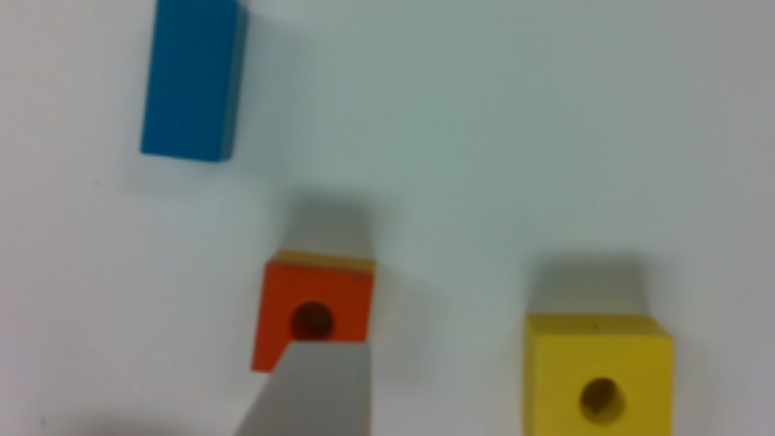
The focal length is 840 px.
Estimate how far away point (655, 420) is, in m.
0.306
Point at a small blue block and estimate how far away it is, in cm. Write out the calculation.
Position in the image: (198, 39)
Opposite edges: (152, 72), (239, 82)
Size in pixels = √((239 - 152)² + (82 - 72)²) = 88 px
Real size ≈ 3.1 cm
Distance = focal length × real size / size in pixels = 840 × 3.1 / 88 = 29.6 cm
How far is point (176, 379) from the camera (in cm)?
33.6
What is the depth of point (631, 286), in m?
0.336
